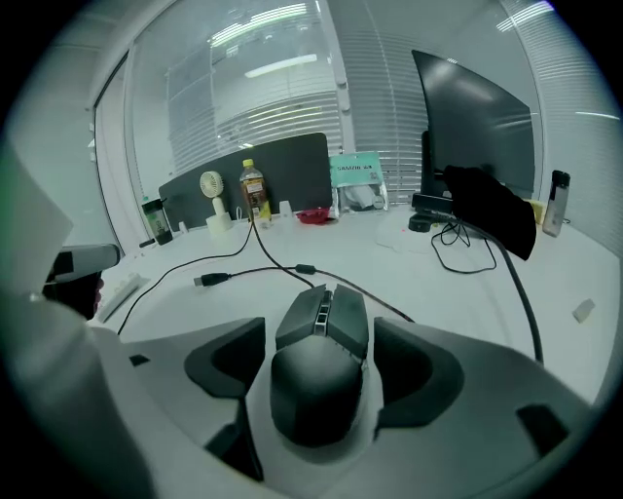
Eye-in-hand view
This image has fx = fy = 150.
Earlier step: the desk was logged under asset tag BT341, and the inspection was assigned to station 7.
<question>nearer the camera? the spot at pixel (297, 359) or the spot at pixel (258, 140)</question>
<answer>The spot at pixel (297, 359) is closer to the camera.</answer>
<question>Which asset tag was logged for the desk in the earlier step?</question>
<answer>BT341</answer>
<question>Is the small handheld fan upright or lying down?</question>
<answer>Standing upright</answer>
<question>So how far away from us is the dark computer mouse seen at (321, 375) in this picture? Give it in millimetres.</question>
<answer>Approximately 60 millimetres.</answer>
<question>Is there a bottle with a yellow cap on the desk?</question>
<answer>Yes, a bottle with a yellow cap stands on the desk.</answer>
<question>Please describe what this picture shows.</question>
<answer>A gripper is positioned around a dark computer mouse above a white desk that holds cables, a bottle, a small fan and a monitor, with window blinds behind.</answer>
